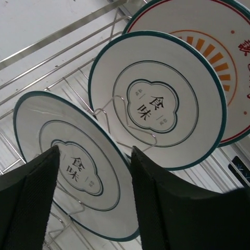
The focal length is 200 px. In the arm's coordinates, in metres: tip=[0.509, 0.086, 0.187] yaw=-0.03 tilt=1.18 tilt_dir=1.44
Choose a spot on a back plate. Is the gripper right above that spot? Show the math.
Back plate: at (240, 58)
Where the gripper would land: (83, 159)
Error right in the image ~ 0.148 m
Error up in the image ~ 0.100 m
Image right, in the arm's axes = (cos(yaw), sin(yaw)) = (cos(-0.03), sin(-0.03)) = (1.000, -0.030)
Image up, in the arm's axes = (-sin(yaw), cos(yaw)) = (0.030, 1.000)
Move = error right * image right + error up * image up = 0.148 * (1.000, -0.030) + 0.100 * (0.030, 1.000) = (0.151, 0.096) m
New position = tip + move = (0.509, 0.086) + (0.151, 0.096) = (0.660, 0.182) m
Distance to move = sqrt(0.151**2 + 0.096**2) = 0.179 m
Lined up (within 0.02 m)? 0.179 >= 0.02, so no
